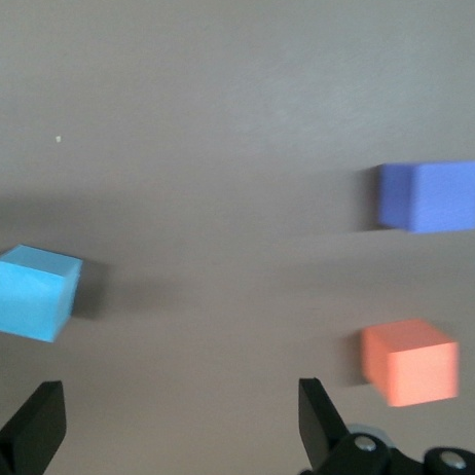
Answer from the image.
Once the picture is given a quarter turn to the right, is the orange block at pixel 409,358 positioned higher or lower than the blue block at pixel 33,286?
Lower.
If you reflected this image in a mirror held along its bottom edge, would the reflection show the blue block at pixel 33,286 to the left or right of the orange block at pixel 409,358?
Left.
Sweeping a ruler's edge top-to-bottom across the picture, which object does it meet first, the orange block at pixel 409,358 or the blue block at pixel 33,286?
The blue block.
